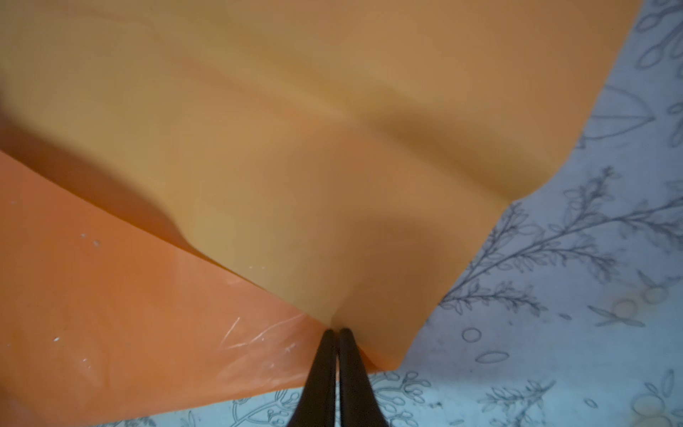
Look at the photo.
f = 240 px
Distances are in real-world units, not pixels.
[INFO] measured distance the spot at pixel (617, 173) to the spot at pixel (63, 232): 8 inches
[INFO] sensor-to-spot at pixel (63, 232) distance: 4 inches
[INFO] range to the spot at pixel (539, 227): 3 inches
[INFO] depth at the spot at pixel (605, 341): 3 inches
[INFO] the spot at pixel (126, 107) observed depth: 3 inches
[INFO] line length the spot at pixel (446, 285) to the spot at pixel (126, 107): 5 inches
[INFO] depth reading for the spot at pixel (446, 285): 3 inches
